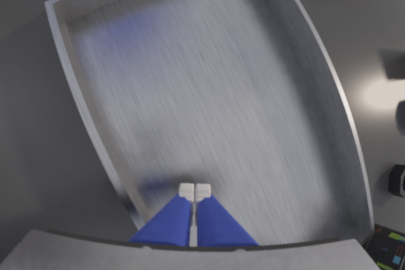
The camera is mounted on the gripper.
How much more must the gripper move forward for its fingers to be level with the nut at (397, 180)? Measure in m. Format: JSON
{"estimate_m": 0.058}

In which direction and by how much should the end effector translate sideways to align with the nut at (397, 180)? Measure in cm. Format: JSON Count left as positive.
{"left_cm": -25.4}

